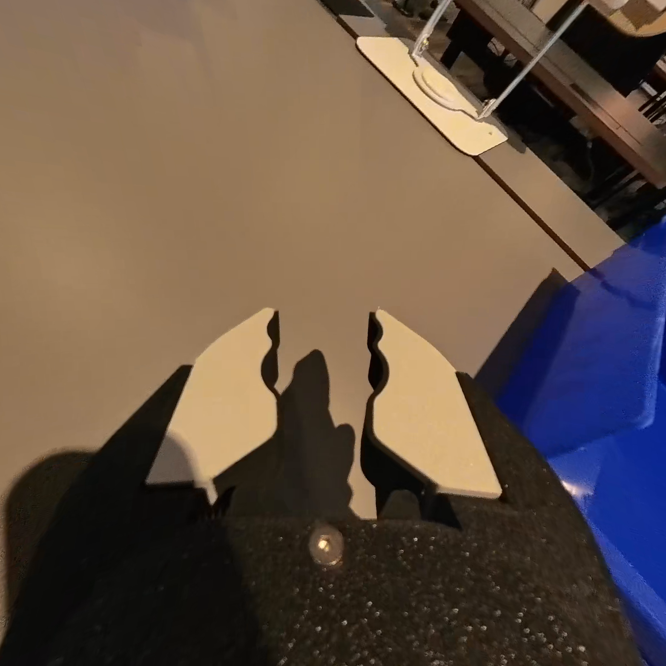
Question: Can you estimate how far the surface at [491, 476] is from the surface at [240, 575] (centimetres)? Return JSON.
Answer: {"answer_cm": 5.0}

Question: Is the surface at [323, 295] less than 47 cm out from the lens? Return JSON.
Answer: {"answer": true}

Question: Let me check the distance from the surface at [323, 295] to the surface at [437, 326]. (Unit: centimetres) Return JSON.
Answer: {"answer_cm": 9.6}

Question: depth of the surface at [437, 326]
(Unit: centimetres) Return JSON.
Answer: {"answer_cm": 24.1}

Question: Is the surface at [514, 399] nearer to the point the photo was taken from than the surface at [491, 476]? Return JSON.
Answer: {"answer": false}

